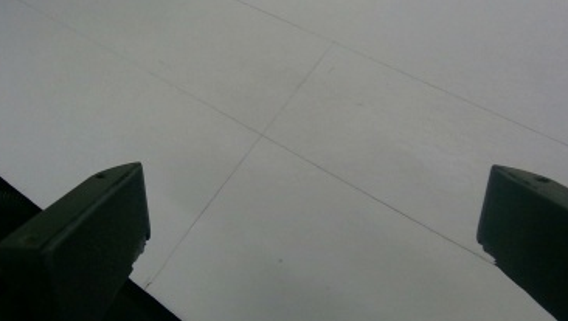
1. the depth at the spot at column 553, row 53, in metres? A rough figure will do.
Its depth is about 0.24 metres.
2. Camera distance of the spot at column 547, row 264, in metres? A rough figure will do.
Close to 0.07 metres.
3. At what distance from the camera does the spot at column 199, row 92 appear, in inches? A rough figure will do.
9 inches or so.
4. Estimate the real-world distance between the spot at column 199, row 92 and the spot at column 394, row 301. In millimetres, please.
That's roughly 175 millimetres.
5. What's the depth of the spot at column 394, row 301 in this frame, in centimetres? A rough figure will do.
Estimated at 17 centimetres.
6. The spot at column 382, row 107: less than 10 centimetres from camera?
no
